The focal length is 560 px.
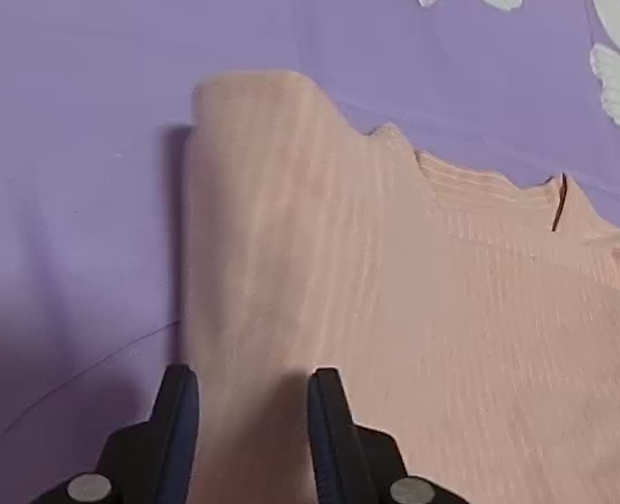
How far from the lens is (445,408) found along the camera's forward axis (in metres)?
0.195

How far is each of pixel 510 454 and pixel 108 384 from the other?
0.150 meters

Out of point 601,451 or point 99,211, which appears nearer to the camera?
point 99,211

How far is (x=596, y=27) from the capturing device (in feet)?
1.322

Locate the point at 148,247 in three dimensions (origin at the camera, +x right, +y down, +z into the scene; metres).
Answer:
(-0.055, -0.001, 0.184)

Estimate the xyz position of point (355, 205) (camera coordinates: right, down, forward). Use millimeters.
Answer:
(15, -16, 189)

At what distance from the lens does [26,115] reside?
0.183m

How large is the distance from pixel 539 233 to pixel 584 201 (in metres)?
0.063

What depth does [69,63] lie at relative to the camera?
0.201 meters

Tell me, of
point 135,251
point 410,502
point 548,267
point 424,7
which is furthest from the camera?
point 424,7

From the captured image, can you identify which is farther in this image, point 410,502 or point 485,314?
point 485,314

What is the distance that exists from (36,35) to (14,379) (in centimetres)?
14.2

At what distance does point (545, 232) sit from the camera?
0.272m

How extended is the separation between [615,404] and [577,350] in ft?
0.110

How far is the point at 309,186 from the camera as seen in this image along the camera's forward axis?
178 mm

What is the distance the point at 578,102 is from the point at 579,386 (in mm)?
225

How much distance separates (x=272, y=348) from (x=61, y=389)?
2.54 inches

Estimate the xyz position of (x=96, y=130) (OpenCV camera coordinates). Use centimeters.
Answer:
(-7.9, -4.5, 19.4)

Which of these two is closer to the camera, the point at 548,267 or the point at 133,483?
the point at 133,483

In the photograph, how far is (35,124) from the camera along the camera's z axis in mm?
183

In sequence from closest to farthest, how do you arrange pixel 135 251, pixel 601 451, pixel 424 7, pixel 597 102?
pixel 135 251
pixel 601 451
pixel 424 7
pixel 597 102

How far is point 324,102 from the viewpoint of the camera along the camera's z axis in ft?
0.650

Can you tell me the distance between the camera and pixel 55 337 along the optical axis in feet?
0.512
